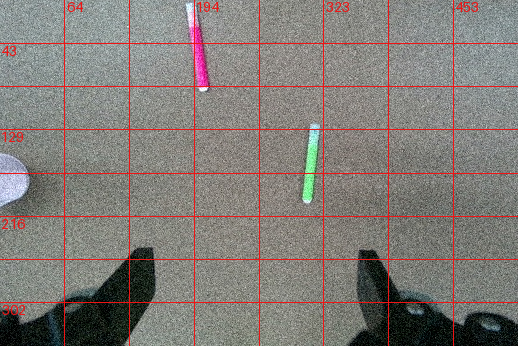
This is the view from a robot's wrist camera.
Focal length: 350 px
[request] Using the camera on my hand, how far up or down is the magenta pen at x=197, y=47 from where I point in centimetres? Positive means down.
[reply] -14.6
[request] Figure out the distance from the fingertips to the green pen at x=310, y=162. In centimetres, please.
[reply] 40.8
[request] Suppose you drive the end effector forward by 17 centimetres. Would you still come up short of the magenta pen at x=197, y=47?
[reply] Yes.
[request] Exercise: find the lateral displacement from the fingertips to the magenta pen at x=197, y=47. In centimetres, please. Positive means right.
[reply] -11.8
